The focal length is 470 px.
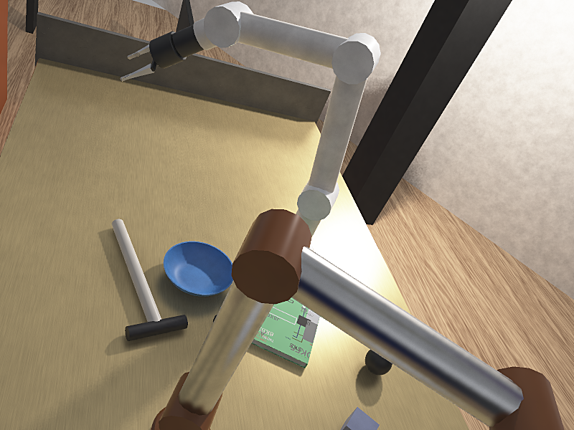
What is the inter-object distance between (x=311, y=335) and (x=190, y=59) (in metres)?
1.052

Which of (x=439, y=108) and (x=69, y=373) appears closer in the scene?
(x=69, y=373)

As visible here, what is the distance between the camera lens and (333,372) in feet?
3.132

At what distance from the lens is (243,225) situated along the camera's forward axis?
120.9 cm

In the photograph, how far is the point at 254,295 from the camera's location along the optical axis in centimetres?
48.3

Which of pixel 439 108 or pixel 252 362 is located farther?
pixel 439 108

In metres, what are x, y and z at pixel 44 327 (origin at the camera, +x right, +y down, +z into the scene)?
(-0.417, 0.194, 0.806)

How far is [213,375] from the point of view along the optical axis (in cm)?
58.9

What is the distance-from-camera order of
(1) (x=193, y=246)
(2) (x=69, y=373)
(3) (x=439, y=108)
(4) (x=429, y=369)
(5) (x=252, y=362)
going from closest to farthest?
(4) (x=429, y=369)
(2) (x=69, y=373)
(5) (x=252, y=362)
(1) (x=193, y=246)
(3) (x=439, y=108)

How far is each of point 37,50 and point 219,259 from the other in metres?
0.968

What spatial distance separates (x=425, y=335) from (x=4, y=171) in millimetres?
989

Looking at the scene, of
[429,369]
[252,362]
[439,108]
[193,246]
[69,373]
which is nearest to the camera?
[429,369]

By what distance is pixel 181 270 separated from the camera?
3.318 feet

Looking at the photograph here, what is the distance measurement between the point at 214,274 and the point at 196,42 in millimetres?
497

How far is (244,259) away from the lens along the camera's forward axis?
45.9 centimetres

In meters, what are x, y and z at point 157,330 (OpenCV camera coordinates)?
(-0.236, 0.212, 0.858)

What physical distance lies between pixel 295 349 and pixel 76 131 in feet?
2.706

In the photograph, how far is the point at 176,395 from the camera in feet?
2.200

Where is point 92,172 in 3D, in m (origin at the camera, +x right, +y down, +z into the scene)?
(-0.478, -0.105, 1.157)

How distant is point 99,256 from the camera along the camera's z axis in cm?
96.5

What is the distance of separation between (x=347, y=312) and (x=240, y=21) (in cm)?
69.5

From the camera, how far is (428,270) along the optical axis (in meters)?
2.788
